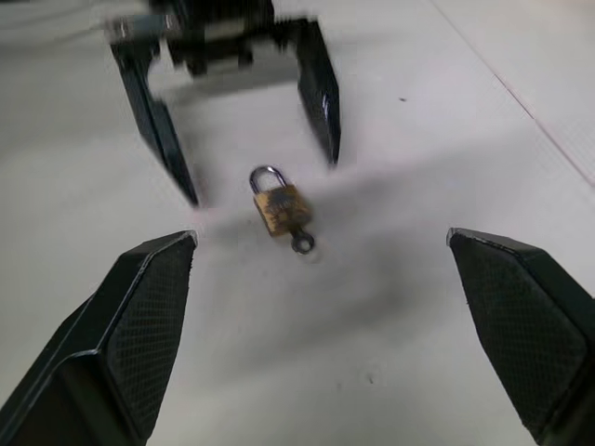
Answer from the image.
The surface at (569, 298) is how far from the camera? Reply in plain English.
In camera coordinates, the surface at (569, 298) has a depth of 6.3 cm.
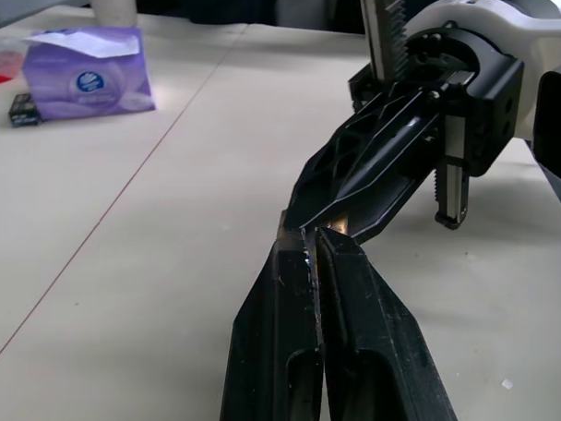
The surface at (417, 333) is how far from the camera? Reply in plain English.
In camera coordinates, the surface at (417, 333) has a depth of 6.4 cm.
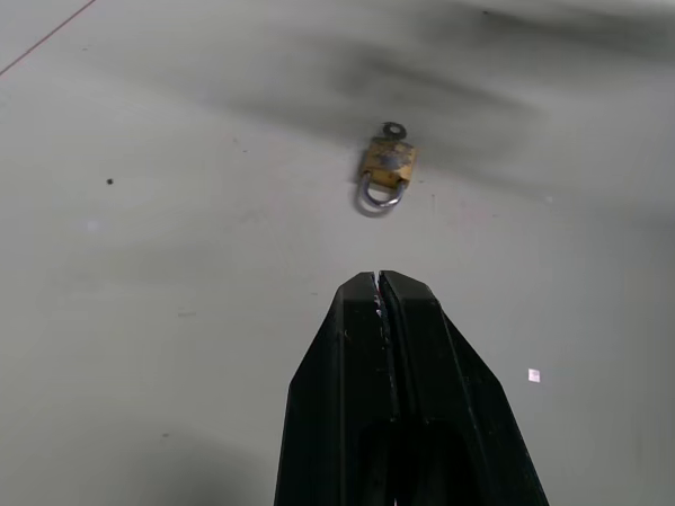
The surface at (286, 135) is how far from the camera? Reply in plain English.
In camera coordinates, the surface at (286, 135) has a depth of 21.8 cm.
